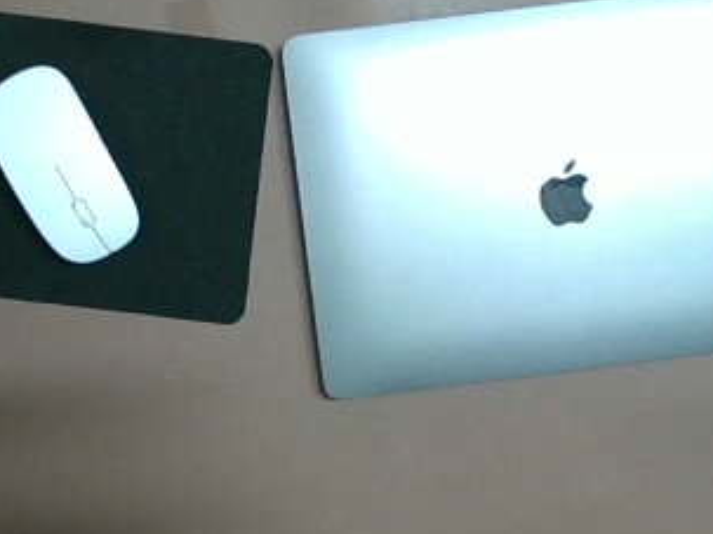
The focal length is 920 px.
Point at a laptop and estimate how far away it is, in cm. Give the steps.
Location: (570, 187)
Edge pixels: (544, 8), (587, 368)
Span in pixels = sqrt((587 - 544)^2 + (368 - 8)^2) = 363 px
Real span ≈ 21.0 cm
Depth = focal length * real span / span in pixels = 920 * 21.0 / 363 = 53.2 cm
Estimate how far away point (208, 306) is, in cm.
54.2
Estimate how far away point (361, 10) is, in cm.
51.6
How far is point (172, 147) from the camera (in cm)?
52.6
